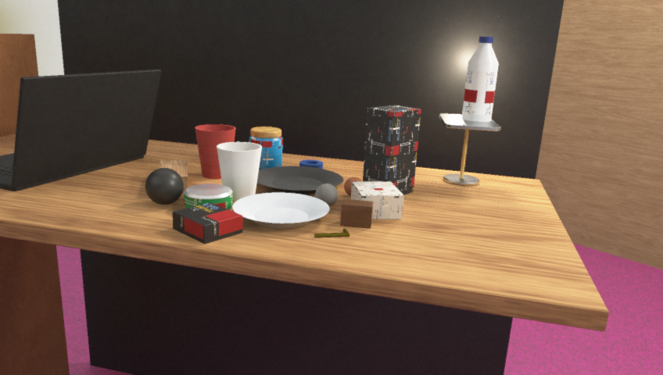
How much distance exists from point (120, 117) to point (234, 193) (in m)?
0.36

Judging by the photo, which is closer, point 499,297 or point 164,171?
point 499,297

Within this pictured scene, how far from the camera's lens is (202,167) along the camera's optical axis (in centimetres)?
114.1

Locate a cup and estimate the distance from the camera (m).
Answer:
(209,147), 1.110 m

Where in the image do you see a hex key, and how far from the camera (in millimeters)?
[333, 234], 844 millimeters

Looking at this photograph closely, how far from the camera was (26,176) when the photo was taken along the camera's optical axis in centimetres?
99.6

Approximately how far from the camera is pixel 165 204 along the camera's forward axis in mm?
946

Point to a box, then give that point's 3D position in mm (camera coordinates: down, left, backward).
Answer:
(392, 145), at (-81, -117, -1019)

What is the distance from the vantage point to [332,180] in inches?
44.57

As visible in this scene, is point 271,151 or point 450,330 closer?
point 271,151

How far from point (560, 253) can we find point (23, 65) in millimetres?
1460

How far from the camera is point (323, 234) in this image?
84.0cm

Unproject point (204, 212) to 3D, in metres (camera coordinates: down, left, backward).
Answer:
(0.040, 0.201, -0.838)

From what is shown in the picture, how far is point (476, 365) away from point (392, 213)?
877 mm

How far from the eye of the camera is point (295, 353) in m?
1.73

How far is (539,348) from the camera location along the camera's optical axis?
2.22 meters

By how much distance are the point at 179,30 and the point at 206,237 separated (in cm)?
95.3

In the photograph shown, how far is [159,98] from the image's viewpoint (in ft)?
5.29

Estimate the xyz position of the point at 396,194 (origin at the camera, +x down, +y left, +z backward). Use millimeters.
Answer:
(13, -113, -931)

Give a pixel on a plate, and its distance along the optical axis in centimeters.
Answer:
(281, 209), 95.1 centimeters

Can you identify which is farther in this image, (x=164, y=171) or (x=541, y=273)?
(x=164, y=171)
